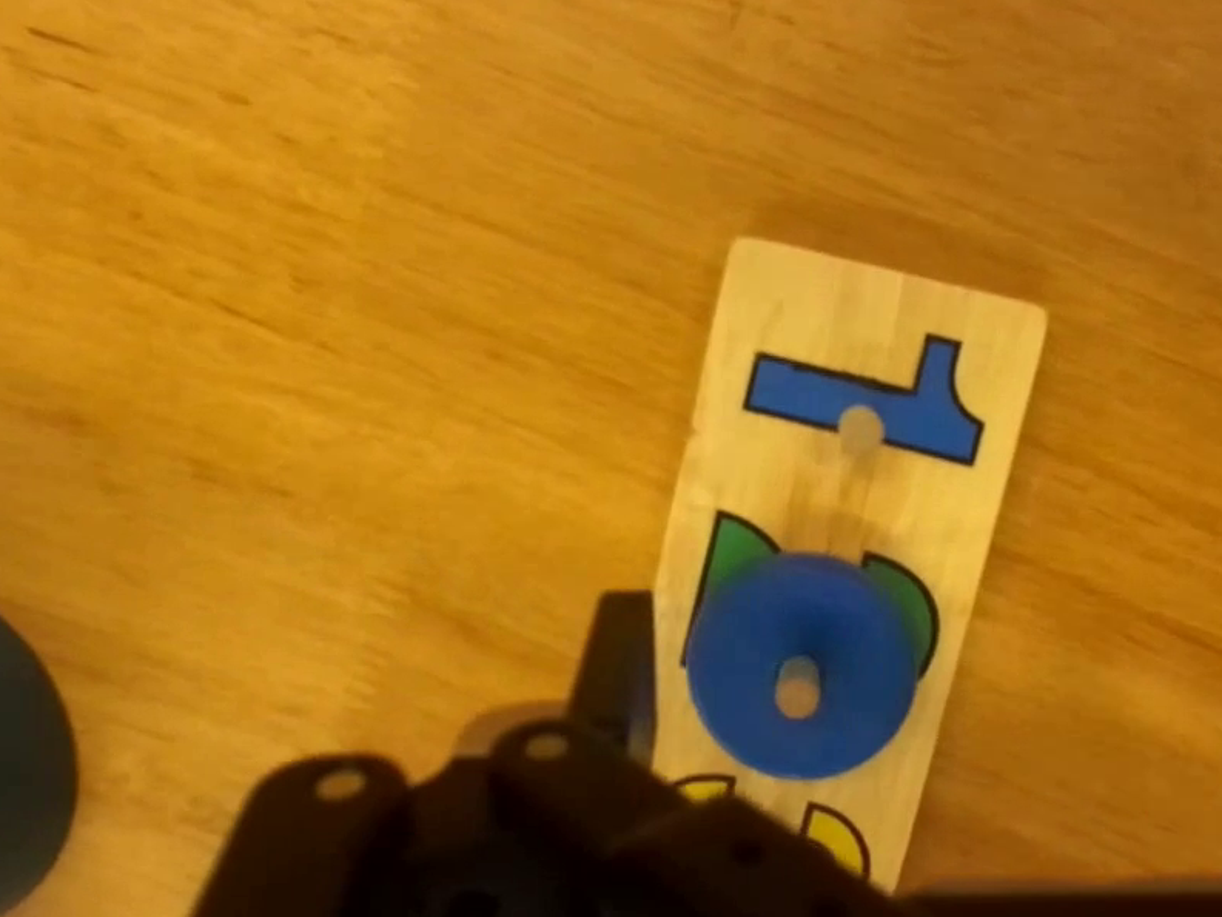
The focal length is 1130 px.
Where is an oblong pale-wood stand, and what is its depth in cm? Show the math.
Pixel: (775, 478)
Opposite edges: (667, 521), (974, 598)
Size in pixels = sqrt((974 - 667)^2 + (598 - 521)^2) = 317 px
Physical size ≈ 5.6 cm
Distance from the camera = focal length * physical size / size in pixels = 1130 * 5.6 / 317 = 20.0 cm
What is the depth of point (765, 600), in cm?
19.2
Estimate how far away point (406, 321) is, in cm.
20.3
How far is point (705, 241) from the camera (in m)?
0.198
